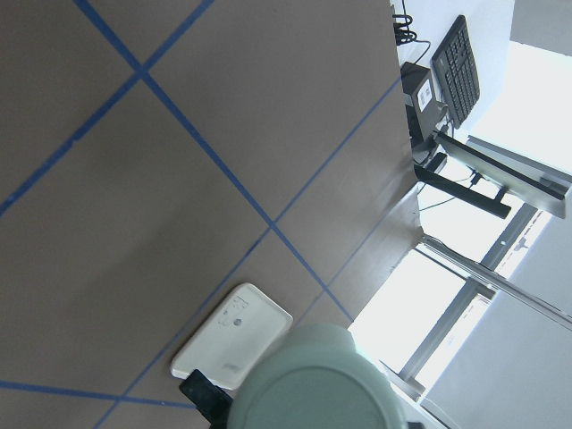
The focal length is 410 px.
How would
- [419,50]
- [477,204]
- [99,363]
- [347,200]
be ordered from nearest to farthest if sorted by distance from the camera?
[99,363], [347,200], [419,50], [477,204]

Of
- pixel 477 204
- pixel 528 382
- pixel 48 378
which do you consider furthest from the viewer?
pixel 528 382

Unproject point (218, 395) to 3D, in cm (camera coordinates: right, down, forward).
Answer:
(-6.0, 15.9, 36.7)

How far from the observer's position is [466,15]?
3.629ft

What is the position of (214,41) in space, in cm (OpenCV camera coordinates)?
(-8.5, -20.8, 49.3)

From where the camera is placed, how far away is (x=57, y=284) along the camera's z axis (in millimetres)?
502

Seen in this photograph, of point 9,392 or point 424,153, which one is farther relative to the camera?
point 424,153

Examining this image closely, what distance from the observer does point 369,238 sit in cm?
114.2

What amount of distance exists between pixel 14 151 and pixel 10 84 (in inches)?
2.53

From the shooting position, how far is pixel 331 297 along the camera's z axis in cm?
115.0

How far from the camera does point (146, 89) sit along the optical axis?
461 millimetres

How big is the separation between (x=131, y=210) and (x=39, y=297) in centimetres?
14.7

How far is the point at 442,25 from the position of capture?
1.043 metres

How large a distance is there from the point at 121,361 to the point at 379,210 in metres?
0.714

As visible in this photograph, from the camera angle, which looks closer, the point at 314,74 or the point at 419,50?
the point at 314,74

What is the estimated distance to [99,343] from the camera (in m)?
0.602

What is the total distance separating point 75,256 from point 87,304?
0.084 metres

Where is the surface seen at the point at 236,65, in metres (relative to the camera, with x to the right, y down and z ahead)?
(-0.064, -0.193, 0.532)

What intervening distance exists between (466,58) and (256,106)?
90.4 centimetres

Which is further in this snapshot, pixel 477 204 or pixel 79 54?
pixel 477 204

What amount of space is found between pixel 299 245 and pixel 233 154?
333 millimetres

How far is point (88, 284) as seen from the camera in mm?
535

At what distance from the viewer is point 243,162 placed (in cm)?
63.2
